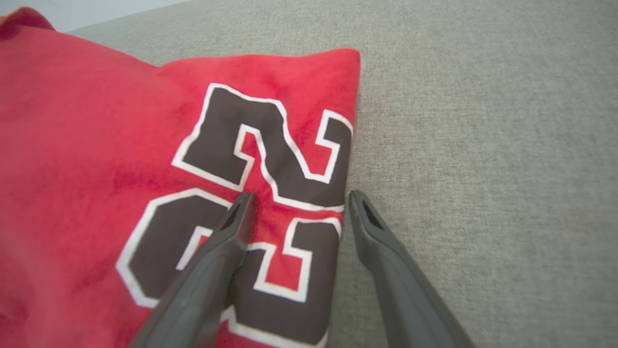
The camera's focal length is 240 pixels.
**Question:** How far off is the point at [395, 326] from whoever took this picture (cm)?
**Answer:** That's 6.4 centimetres.

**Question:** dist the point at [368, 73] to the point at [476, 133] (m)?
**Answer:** 0.068 metres

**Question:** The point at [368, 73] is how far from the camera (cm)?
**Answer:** 13.9 centimetres.

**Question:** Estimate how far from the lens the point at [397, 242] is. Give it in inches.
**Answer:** The camera is 3.1 inches from the point at [397, 242].

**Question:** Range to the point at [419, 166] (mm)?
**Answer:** Depth: 104 millimetres.

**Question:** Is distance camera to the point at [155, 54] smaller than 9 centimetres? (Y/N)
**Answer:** N

